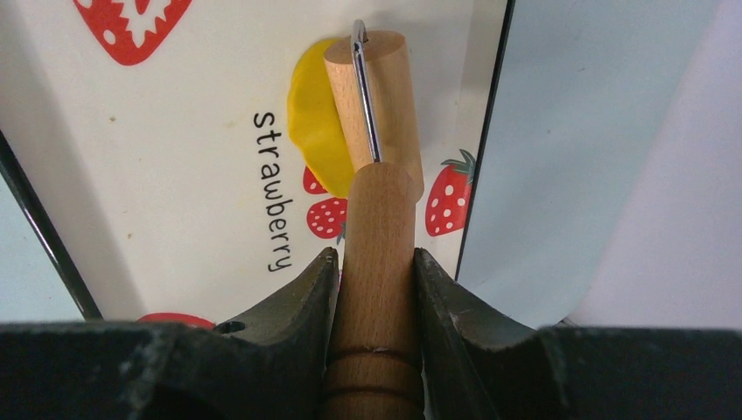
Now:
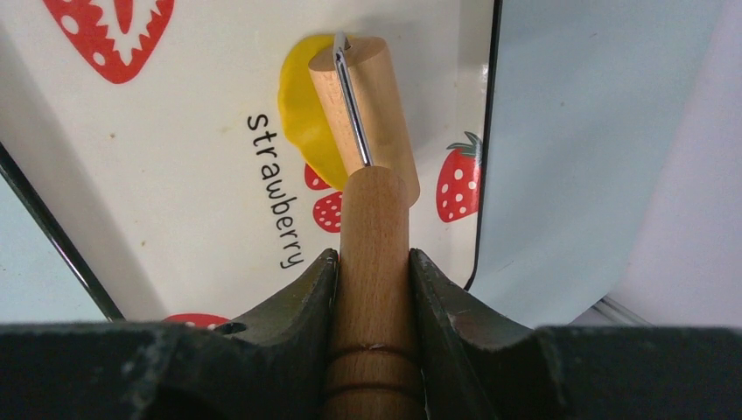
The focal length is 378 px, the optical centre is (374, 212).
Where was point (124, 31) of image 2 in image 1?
[140, 12]
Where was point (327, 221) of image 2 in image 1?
[319, 227]
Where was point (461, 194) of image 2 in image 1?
[450, 210]
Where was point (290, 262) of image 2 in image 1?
[277, 266]
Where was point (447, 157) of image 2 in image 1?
[440, 173]
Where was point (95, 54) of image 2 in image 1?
[106, 32]
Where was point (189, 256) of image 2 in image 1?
[176, 252]
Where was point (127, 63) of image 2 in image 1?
[138, 45]
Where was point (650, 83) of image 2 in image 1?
[625, 120]
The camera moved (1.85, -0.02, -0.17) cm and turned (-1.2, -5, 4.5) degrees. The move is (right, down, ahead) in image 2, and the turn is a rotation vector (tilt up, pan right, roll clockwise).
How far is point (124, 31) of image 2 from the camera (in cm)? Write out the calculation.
In image 1: (140, 12)
Lens distortion: small
Without the rotation = (140, 12) rotated by (1.2, 5, -4.5) degrees = (167, 29)
Parallax in x = 167 - 124 = 43 px
Pixels from centre = 167 - 374 = -207 px
Depth = (focal length * move right - pixels from centre * move ahead) / parallax = (378 * 1.85 - (-207) * (-0.17)) / 43 = (699.3 - 35.19) / 43 = 664.11 / 43 = 15.4 cm
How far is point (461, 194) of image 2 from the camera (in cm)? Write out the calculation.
In image 1: (450, 210)
Lens distortion: small
Without the rotation = (450, 210) rotated by (1.2, 5, -4.5) degrees = (484, 195)
Parallax in x = 484 - 461 = 23 px
Pixels from centre = 484 - 374 = 110 px
Depth = (focal length * move right - pixels from centre * move ahead) / parallax = (378 * 1.85 - 110 * (-0.17)) / 23 = (699.3 - (-18.7)) / 23 = 718 / 23 = 31.2 cm
